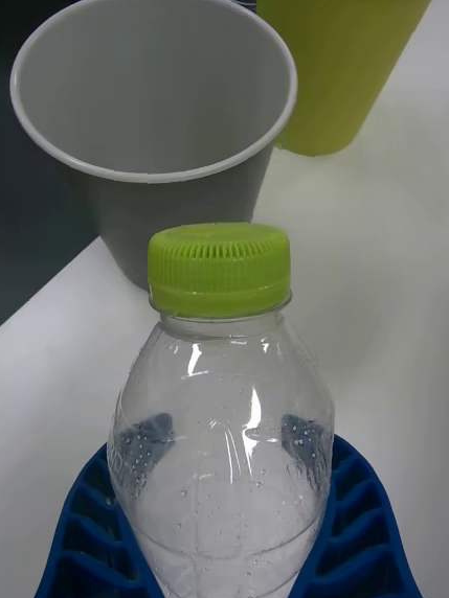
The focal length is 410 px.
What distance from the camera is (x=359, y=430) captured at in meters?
0.422

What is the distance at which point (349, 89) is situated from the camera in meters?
0.470

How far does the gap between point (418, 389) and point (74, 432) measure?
14.32 inches

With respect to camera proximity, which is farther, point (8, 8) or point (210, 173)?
point (8, 8)

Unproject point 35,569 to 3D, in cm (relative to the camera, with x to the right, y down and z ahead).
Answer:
(-16.8, 24.0, 36.2)

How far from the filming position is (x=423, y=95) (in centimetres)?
64.0

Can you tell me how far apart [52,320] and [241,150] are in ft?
0.911

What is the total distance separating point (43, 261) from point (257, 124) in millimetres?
1141

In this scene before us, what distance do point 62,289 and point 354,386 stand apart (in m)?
0.344

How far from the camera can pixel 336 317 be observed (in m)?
0.475

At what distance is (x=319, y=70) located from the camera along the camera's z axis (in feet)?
1.462

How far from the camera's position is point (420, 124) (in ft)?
2.012

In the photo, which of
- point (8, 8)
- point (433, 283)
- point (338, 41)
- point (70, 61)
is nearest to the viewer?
point (70, 61)

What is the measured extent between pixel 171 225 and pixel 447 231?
0.401 meters

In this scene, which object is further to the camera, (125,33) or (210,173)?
(125,33)

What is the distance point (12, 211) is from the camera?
1.417 metres

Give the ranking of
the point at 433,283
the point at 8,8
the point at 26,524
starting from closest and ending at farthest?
1. the point at 26,524
2. the point at 433,283
3. the point at 8,8

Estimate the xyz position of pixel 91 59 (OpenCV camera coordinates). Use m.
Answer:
(-0.116, -0.210, 0.360)

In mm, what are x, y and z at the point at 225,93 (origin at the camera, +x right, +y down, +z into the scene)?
(1, -203, 405)

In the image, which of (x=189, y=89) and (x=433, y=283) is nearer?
(x=189, y=89)

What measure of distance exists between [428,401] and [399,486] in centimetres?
9.6

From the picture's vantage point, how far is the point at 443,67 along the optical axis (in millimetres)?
671

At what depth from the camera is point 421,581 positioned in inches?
14.48
